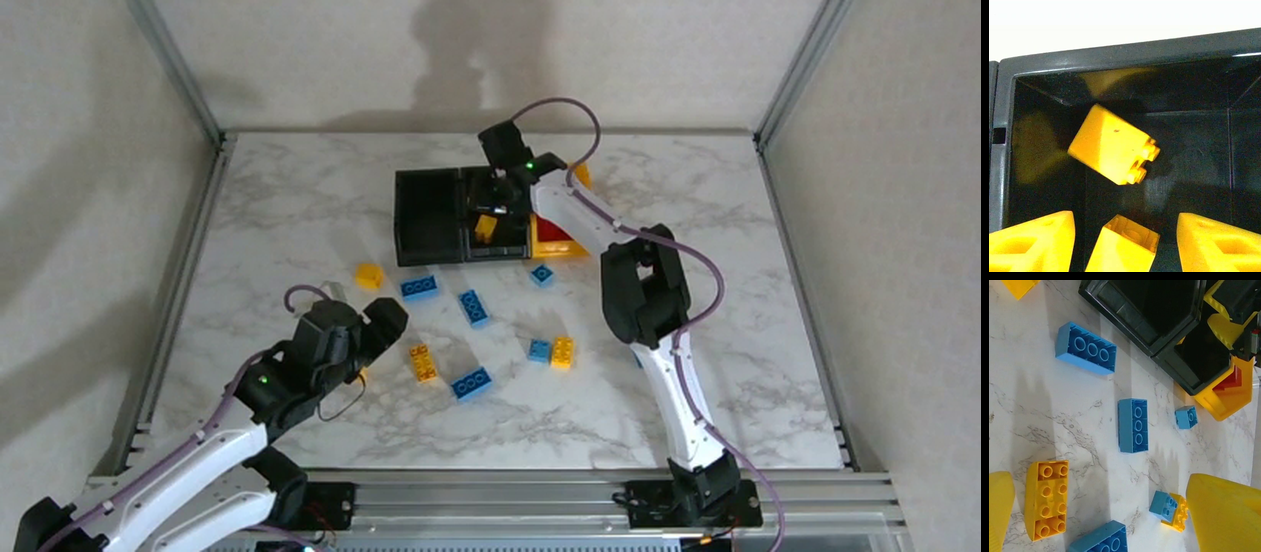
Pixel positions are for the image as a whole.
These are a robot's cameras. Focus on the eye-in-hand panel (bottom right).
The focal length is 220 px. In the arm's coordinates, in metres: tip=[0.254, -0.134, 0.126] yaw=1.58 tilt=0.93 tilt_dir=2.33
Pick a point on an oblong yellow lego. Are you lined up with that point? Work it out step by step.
Oblong yellow lego: at (1046, 498)
Where the gripper would land if it went straight down: (1000, 457)
Offset right in the picture ≈ 0.033 m
Offset up in the picture ≈ -0.034 m
Picture right, in the arm's axes = (cos(yaw), sin(yaw)) = (cos(1.58), sin(1.58)) = (-0.009, 1.000)
Picture up, in the arm's axes = (-sin(yaw), cos(yaw)) = (-1.000, -0.009)
Move = offset right × picture right + offset up × picture up = 0.033 × (-0.009, 1.000) + (-0.034) × (-1.000, -0.009) = (0.034, 0.033) m
Goal = tip + move = (0.254, -0.134) + (0.034, 0.033) = (0.288, -0.101) m
Distance to move = √(0.034² + 0.033²) = 0.047 m
Lined up (within 0.02 m)? 0.047 ≥ 0.02, so no
